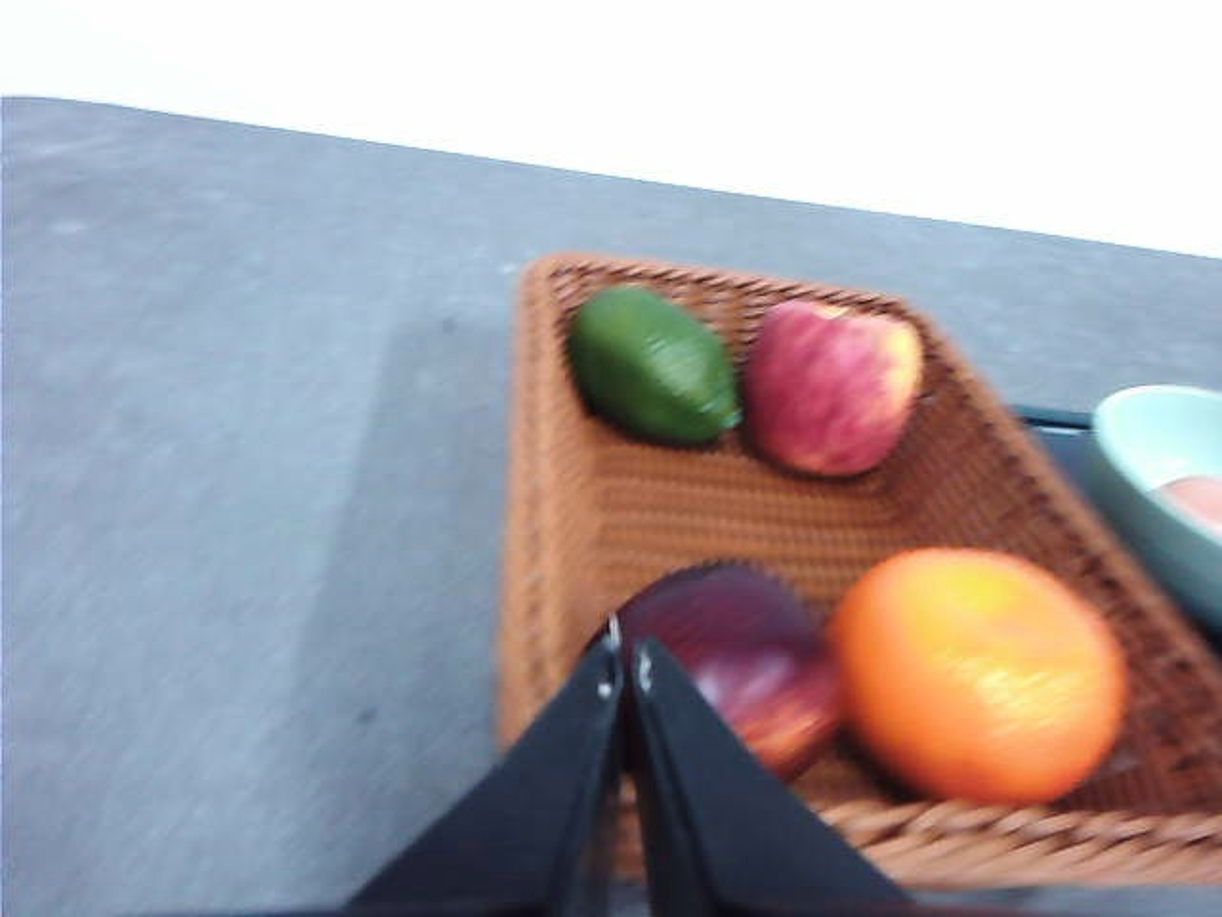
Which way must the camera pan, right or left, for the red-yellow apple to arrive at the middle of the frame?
right

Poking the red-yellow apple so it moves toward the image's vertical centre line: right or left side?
right

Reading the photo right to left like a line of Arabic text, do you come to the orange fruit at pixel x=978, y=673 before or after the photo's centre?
before

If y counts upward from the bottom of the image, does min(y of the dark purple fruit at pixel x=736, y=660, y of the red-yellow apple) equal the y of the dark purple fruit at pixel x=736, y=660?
yes

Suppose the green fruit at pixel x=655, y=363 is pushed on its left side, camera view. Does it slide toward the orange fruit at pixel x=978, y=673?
yes

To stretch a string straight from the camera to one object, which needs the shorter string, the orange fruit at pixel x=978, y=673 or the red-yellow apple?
the orange fruit

